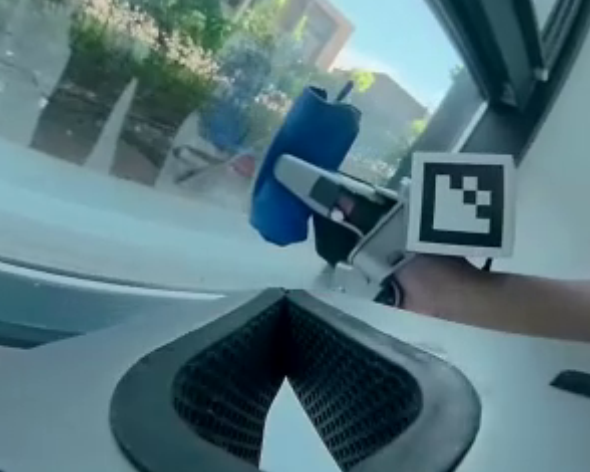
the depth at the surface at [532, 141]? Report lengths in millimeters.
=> Close to 535 millimeters.
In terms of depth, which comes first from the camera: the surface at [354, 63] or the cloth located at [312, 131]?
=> The cloth located at [312, 131] is closer.
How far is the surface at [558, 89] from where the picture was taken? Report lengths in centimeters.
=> Roughly 47.9 centimeters from the viewpoint.
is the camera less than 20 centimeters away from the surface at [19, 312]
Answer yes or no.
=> no
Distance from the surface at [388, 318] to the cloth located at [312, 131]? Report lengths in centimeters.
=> About 19.1 centimeters.
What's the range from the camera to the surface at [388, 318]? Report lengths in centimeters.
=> It's roughly 9.6 centimeters from the lens.
